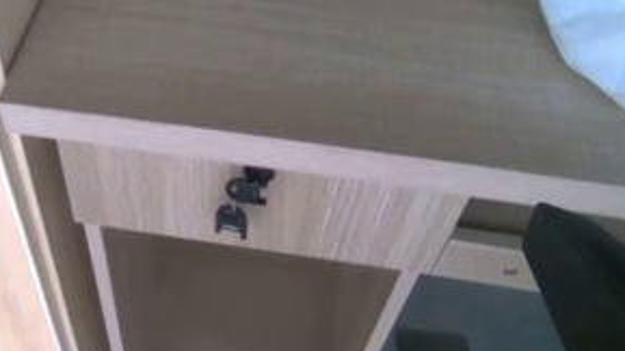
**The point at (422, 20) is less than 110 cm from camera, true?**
Yes.

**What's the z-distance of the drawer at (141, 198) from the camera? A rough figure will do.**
Around 54 cm.

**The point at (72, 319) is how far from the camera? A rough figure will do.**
Around 71 cm.

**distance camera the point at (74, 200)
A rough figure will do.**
Around 55 cm.

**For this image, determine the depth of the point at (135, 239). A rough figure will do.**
Around 79 cm.

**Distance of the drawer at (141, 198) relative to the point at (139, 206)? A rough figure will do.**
Around 1 cm.

